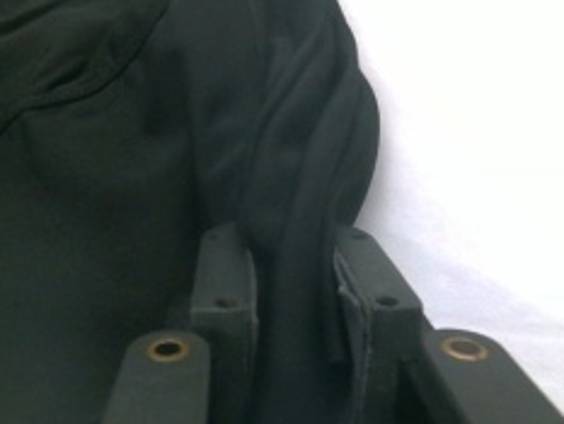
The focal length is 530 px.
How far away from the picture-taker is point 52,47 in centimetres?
18.5

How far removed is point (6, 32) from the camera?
0.632 feet

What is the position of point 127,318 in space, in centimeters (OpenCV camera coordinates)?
(-4.2, 2.9, 13.8)

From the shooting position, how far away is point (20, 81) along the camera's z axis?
18.1 cm

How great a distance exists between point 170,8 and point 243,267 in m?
0.125

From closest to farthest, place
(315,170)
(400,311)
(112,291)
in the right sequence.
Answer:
(400,311)
(315,170)
(112,291)

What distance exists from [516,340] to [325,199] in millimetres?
62

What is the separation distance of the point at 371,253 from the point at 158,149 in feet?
0.311

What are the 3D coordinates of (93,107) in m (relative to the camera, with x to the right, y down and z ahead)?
(-0.064, -0.035, 0.174)

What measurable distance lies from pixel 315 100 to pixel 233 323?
0.079m

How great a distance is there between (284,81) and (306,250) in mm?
63

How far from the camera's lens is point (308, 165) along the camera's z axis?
11.7 cm

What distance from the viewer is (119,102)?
17.5 centimetres

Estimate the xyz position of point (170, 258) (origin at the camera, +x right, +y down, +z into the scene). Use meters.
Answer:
(-0.032, 0.013, 0.148)

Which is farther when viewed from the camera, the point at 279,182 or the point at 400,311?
the point at 279,182

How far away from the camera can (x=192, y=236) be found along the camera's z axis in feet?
0.499

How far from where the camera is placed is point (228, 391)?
0.244 feet

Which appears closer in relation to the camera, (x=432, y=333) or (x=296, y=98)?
(x=432, y=333)

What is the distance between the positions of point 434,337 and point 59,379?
9.6cm

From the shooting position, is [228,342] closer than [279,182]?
Yes

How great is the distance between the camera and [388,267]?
0.085 metres

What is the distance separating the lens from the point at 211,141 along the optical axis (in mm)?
152

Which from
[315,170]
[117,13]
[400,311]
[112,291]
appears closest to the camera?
[400,311]
